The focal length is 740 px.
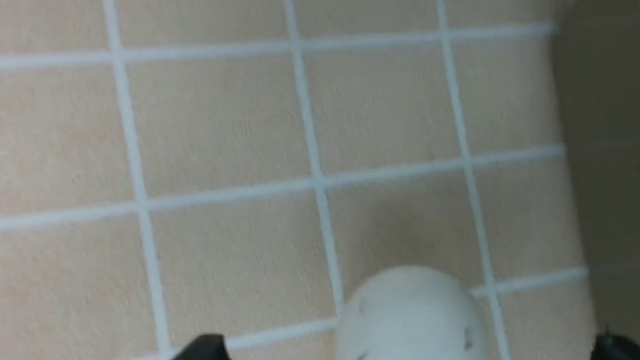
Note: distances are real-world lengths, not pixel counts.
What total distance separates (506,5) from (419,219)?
0.260 feet

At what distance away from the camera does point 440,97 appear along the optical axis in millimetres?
232

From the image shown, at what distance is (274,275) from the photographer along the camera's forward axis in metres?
0.210

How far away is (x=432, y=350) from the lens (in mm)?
181

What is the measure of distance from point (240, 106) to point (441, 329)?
0.086m

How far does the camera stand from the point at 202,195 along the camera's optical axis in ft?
0.686

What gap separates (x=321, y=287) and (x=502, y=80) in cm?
9.0

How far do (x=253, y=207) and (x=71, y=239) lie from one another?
47 mm

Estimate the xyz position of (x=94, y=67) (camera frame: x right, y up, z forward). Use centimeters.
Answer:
(-6.0, 3.0, 20.8)

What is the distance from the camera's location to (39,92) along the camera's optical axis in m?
0.204

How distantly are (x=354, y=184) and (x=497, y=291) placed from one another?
0.182ft

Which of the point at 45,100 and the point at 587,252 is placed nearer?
the point at 45,100

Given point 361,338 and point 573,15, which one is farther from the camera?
point 573,15

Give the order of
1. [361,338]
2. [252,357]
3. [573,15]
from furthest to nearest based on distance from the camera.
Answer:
[573,15] → [252,357] → [361,338]

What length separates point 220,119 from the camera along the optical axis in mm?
214

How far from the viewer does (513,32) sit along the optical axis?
0.242m

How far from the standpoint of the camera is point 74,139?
8.03 inches

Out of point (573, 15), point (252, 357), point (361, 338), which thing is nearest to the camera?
point (361, 338)

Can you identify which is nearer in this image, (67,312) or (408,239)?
(67,312)

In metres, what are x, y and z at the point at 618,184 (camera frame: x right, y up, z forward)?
(0.085, -0.001, 0.205)

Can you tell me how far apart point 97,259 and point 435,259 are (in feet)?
0.311

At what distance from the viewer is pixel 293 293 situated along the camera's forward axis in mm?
210

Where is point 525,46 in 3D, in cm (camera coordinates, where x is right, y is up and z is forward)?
(6.8, 4.4, 24.3)
